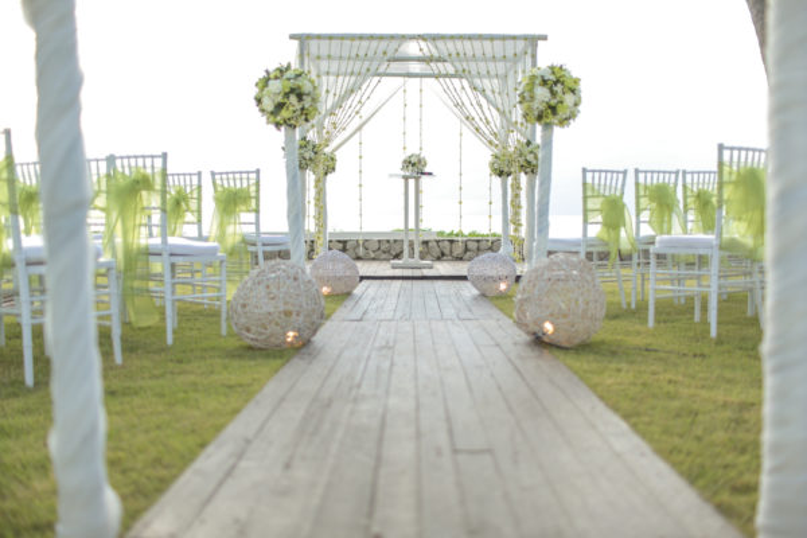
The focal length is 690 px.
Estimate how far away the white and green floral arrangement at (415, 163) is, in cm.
885.9
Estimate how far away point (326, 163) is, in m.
9.094
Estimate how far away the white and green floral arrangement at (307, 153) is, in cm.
857.0
